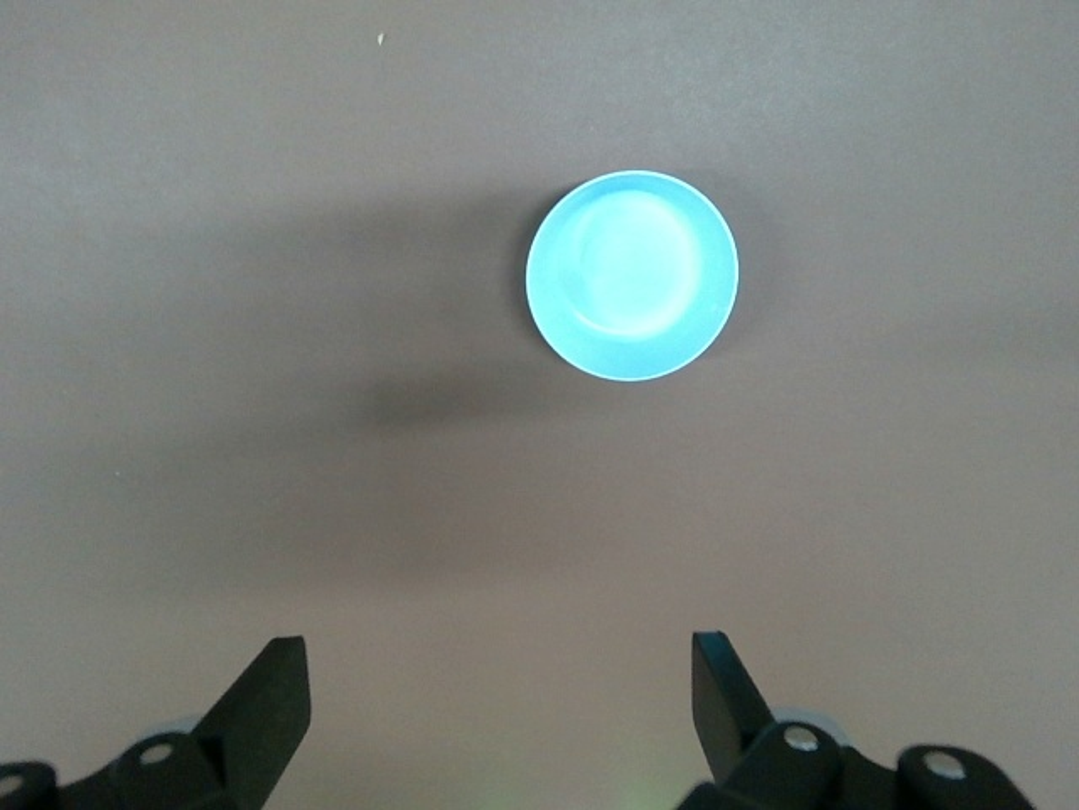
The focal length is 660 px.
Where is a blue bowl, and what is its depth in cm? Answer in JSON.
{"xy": [631, 282], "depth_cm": 41.3}
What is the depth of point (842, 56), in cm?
36.1
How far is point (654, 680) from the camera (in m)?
0.526
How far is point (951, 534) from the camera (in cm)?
46.4
